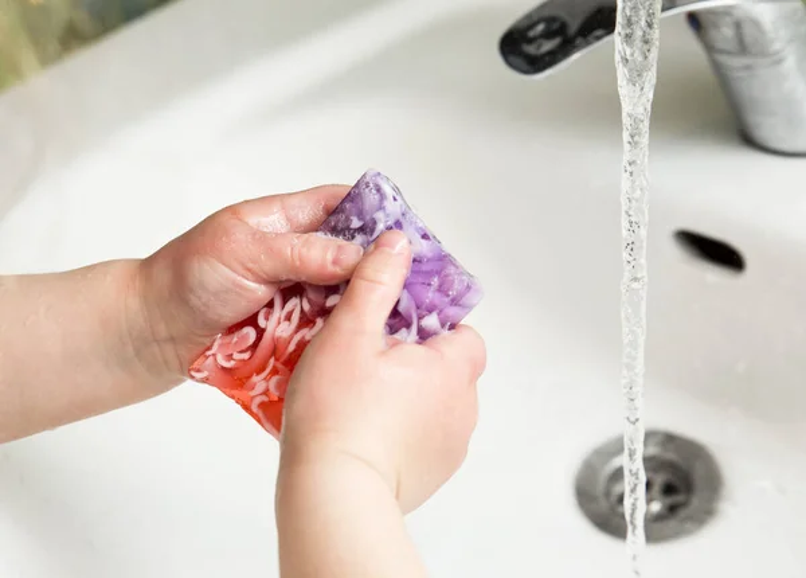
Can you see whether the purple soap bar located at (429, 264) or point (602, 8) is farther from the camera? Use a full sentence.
Of the purple soap bar located at (429, 264) and point (602, 8), the more remote from the camera is point (602, 8).
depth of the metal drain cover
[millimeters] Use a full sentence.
The metal drain cover has a depth from the camera of 726 mm.
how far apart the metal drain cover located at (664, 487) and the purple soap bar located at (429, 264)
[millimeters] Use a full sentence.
The direct distance between the metal drain cover located at (664, 487) and the purple soap bar located at (429, 264) works out to 225 mm.
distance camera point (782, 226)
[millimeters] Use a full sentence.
Along the camera's viewing axis, point (782, 226) is 668 mm out.
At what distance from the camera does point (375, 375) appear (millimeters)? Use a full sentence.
From the viewpoint of this photo, point (375, 375) is 534 mm away.
